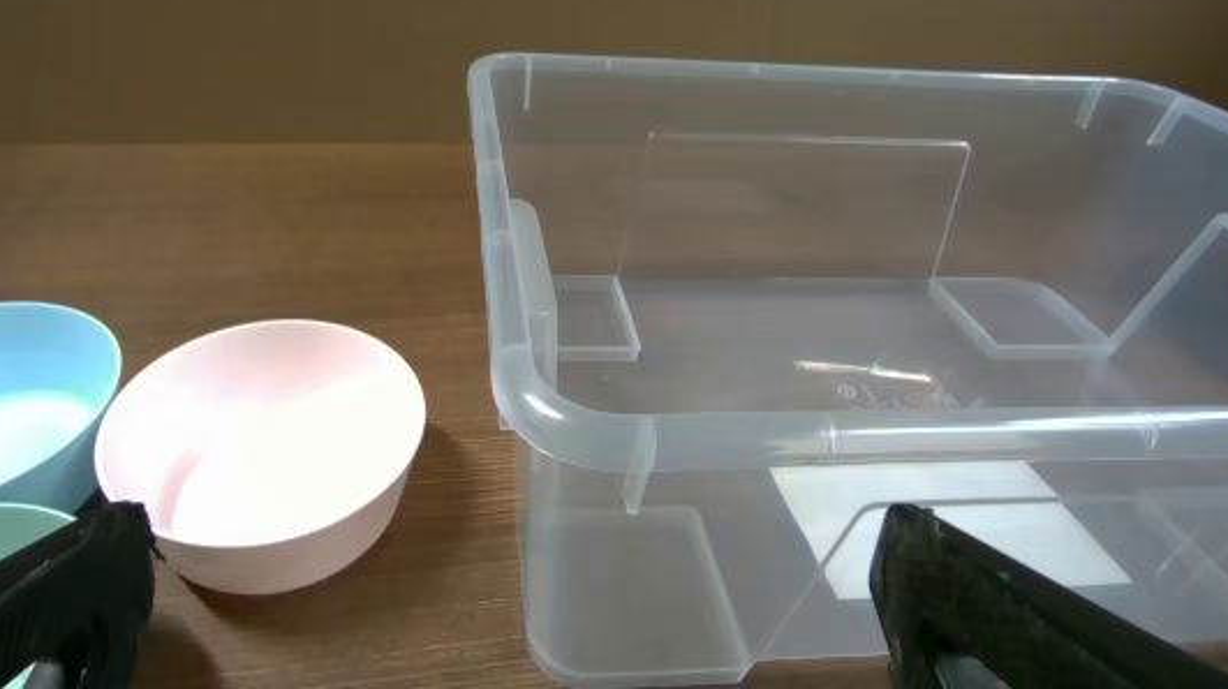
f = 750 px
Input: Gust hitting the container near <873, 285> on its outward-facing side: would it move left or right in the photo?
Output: Left.
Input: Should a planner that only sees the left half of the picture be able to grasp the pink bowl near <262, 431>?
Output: Yes.
